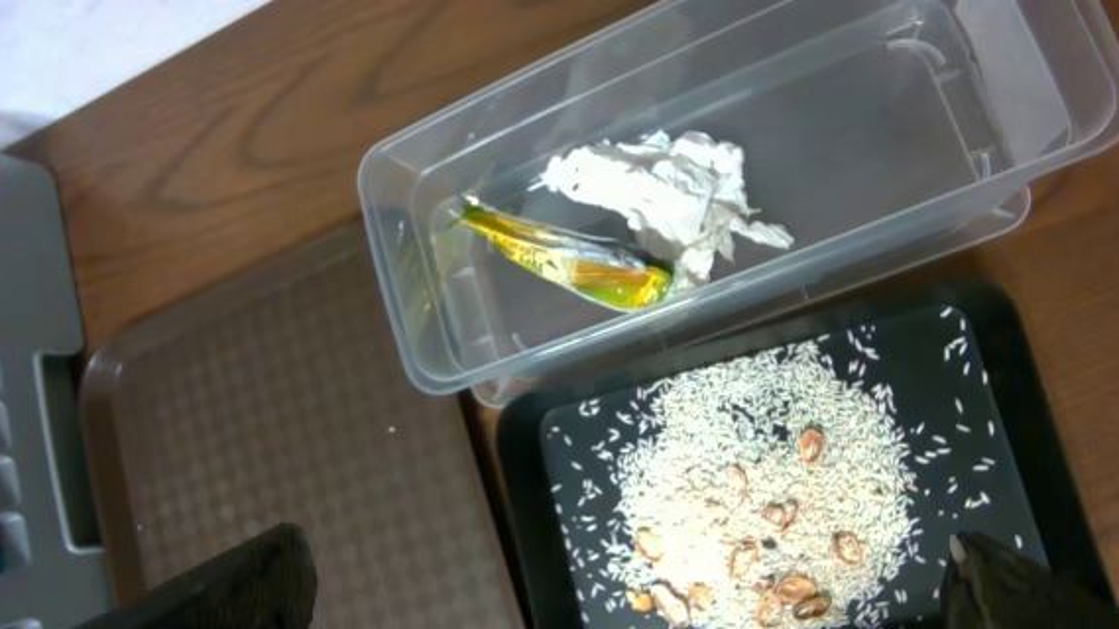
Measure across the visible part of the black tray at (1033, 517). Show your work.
Physical size ≈ 29.4 cm
Edges: (522, 598), (1062, 456)
Size in the image = √((1062 - 522)² + (598 - 456)²) = 558 px
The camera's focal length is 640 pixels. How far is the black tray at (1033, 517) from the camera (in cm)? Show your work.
Depth = focal length · physical size / size in the image = 640 · 29.4 / 558 = 33.7 cm
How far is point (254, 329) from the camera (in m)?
0.45
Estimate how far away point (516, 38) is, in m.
0.41
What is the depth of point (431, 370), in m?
0.30
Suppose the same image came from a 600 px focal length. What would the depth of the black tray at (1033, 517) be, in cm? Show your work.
Depth = focal length · physical size / size in the image = 600 · 29.4 / 558 = 31.6 cm
